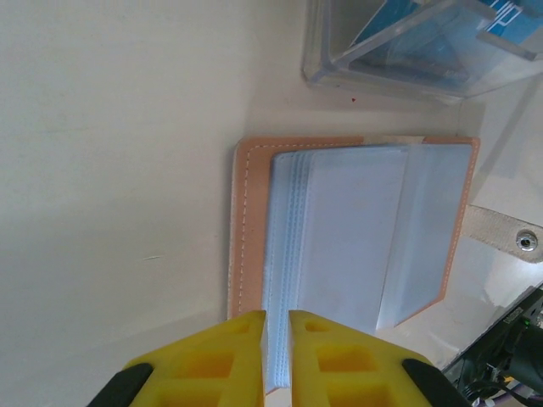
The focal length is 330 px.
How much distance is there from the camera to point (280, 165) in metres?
0.103

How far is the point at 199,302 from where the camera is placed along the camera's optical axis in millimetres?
109

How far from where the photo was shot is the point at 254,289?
11.4 cm

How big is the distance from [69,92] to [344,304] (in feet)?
0.397

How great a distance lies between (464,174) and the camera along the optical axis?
0.598 feet

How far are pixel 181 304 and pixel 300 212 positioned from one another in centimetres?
4.8

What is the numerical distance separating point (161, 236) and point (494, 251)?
28.4cm

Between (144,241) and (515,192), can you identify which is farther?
(515,192)

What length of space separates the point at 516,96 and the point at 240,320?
0.780 feet

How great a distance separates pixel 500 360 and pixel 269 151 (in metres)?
0.387

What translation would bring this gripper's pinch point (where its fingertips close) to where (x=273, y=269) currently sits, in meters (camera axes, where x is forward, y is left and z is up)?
(0.019, 0.001, 0.013)

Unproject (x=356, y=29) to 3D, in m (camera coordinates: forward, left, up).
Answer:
(0.117, -0.030, 0.061)

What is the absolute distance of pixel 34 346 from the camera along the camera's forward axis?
0.082 m

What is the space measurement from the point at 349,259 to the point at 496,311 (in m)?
0.288

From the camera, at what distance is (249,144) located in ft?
0.327

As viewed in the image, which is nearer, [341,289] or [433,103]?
[341,289]

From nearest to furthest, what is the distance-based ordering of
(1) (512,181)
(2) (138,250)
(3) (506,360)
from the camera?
1. (2) (138,250)
2. (1) (512,181)
3. (3) (506,360)

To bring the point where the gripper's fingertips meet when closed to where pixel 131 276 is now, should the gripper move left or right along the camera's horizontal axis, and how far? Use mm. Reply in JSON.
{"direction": "left", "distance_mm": 41}

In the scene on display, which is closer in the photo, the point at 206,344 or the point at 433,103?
the point at 206,344

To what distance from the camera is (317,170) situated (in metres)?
0.111

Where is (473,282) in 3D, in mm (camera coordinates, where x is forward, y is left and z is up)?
(264, -161, -64)

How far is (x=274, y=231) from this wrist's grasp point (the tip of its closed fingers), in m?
0.030

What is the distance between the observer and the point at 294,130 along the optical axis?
0.373ft

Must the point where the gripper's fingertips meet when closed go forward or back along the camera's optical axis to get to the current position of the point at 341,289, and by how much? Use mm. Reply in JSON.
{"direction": "forward", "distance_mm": 43}

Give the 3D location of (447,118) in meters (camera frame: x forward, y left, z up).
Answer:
(0.172, -0.091, 0.044)

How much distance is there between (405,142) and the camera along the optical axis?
147 mm

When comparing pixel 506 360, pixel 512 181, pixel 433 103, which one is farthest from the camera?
pixel 506 360
